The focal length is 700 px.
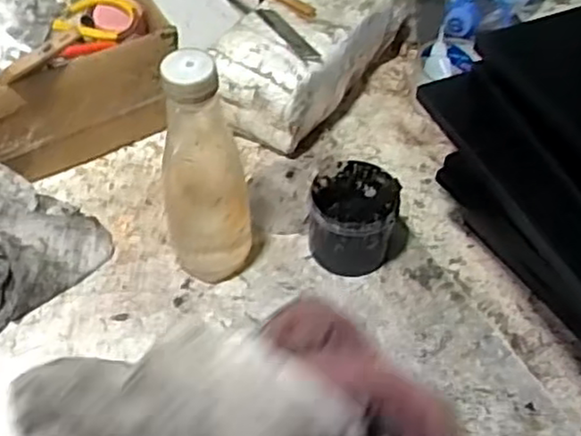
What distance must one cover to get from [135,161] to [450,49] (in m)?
0.386

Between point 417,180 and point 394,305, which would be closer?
point 394,305

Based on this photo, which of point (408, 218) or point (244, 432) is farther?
point (408, 218)

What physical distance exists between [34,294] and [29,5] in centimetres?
33.0

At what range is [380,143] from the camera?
0.809m

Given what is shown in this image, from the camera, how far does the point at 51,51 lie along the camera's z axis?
0.629 metres

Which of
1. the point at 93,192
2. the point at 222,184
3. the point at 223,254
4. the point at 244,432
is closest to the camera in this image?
the point at 244,432

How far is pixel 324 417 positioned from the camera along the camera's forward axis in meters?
0.186

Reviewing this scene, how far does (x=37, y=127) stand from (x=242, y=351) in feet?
1.844

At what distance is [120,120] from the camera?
0.735 metres

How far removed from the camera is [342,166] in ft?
2.202

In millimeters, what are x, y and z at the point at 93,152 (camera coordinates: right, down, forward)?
(-210, -69, 745)

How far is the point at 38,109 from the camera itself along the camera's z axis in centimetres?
67.8

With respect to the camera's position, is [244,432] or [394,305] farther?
[394,305]

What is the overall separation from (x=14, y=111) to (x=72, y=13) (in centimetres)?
15.7

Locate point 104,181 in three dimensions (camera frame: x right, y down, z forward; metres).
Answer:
(-0.195, -0.038, 0.734)

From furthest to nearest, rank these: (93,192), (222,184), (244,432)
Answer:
1. (93,192)
2. (222,184)
3. (244,432)

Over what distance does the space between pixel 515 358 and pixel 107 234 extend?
396 mm

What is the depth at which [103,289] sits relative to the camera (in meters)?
0.650

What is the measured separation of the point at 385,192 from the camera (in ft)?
2.093

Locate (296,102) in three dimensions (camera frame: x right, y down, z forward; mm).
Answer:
(6, -115, 708)

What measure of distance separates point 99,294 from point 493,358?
14.16 inches

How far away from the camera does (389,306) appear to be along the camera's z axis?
650mm
